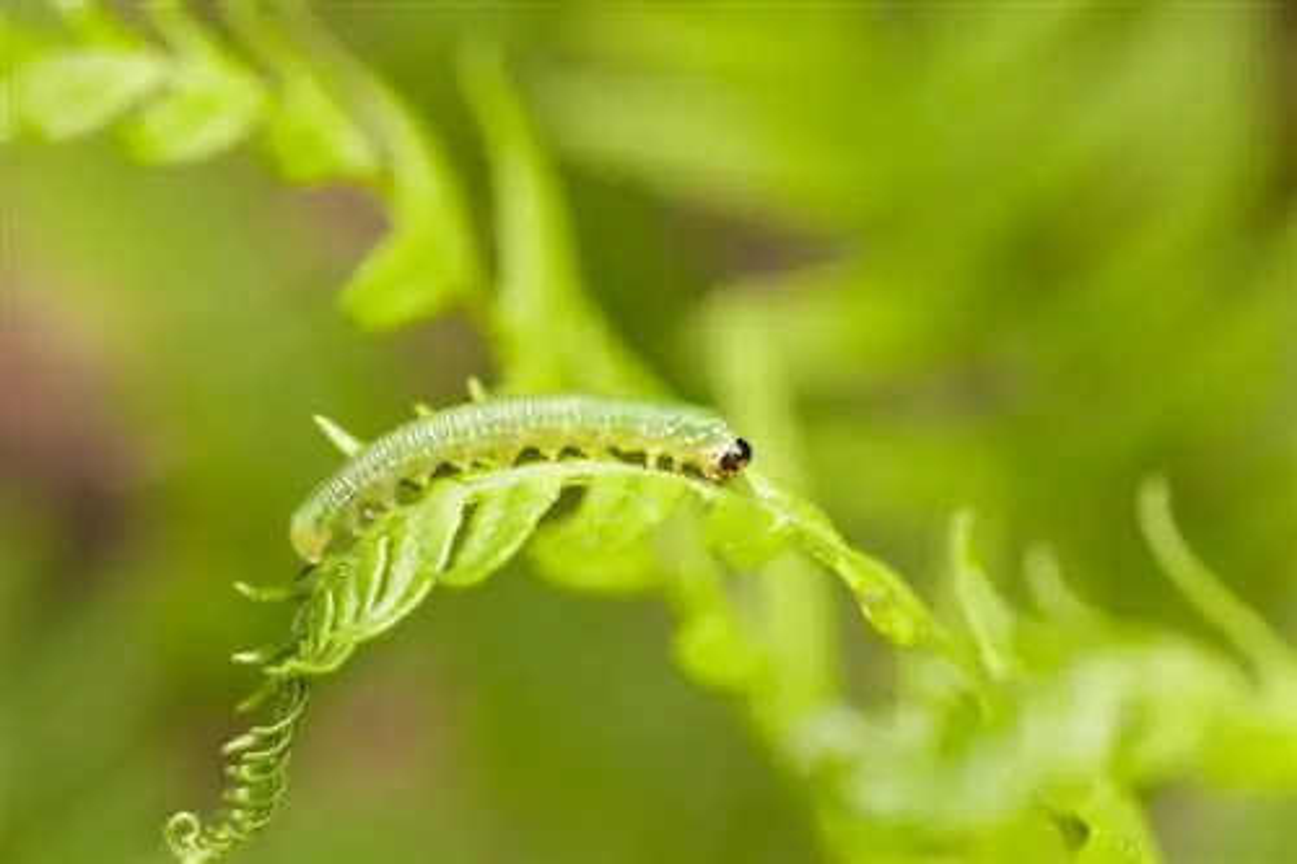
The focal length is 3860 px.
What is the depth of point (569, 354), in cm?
20.6
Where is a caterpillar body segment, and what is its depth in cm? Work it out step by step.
Pixel: (509, 444)
Opposite edges: (297, 512), (727, 424)
Span in the image = sqrt((727 - 297)^2 + (512 - 424)^2) = 439 px
Actual span: about 1.8 cm
Depth = focal length * actual span / span in the image = 3860 * 1.8 / 439 = 15.8 cm
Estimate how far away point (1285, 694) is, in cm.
19.5
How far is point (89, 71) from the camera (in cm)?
18.9
